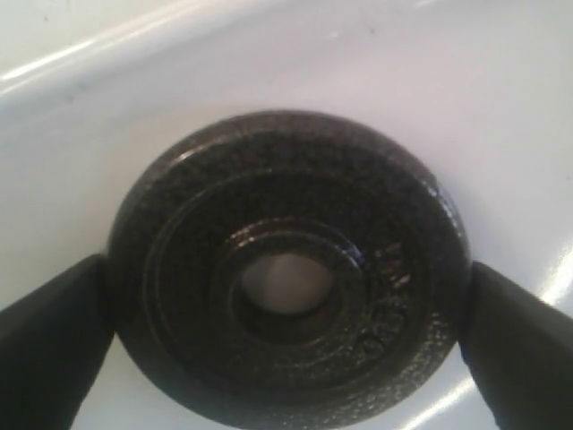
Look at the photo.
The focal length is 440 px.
> How much more remote from the camera is the point at 535,280 than the point at 372,35? (Unit: millimeters) Leave out the unit.
24
> Where along the depth axis is the point at 468,54, counting from the camera? (Unit: millimeters) Leave out the unit.
107
> How far into the scene is the point at 295,89, counting from the camera? (Unit: millimeters) Leave out the unit.
109
